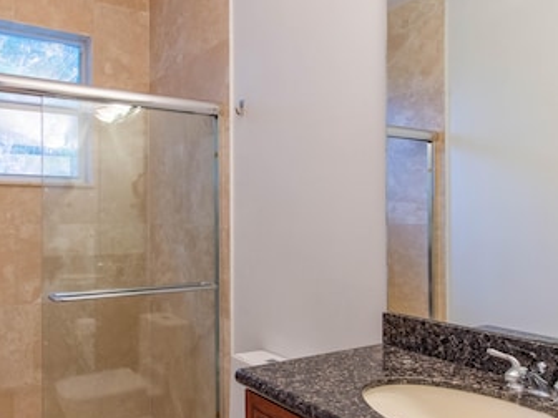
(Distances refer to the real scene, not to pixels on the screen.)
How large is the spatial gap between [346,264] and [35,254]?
1.71m

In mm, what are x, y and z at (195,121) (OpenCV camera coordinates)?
(-417, -423, 2224)

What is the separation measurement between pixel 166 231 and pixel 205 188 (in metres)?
0.29

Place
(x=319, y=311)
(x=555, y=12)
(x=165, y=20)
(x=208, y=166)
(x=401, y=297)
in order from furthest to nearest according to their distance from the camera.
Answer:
1. (x=165, y=20)
2. (x=208, y=166)
3. (x=319, y=311)
4. (x=401, y=297)
5. (x=555, y=12)

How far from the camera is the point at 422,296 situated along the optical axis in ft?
4.67

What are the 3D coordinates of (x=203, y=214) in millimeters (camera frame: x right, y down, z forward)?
(-378, 27, 2236)

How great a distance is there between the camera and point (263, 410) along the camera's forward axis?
108 centimetres

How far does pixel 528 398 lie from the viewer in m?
1.07

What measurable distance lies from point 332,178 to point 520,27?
662 mm

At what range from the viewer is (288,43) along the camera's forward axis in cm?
185

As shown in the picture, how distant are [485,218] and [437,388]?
1.49ft

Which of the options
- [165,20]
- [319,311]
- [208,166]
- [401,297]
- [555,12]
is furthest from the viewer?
[165,20]

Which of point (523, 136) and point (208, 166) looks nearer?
point (523, 136)

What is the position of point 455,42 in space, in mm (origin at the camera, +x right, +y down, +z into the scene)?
(458, -454, 1395)

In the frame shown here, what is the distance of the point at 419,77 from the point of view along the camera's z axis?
1.46 metres

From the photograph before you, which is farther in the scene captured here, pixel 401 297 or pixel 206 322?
pixel 206 322

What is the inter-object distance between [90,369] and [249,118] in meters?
1.38

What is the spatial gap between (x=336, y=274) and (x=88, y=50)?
6.56 ft

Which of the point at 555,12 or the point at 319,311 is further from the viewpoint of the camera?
the point at 319,311

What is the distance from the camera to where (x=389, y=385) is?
1144mm

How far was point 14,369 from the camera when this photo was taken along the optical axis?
7.48 feet

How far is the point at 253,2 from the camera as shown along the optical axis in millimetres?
2019

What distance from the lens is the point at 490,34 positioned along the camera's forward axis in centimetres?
132
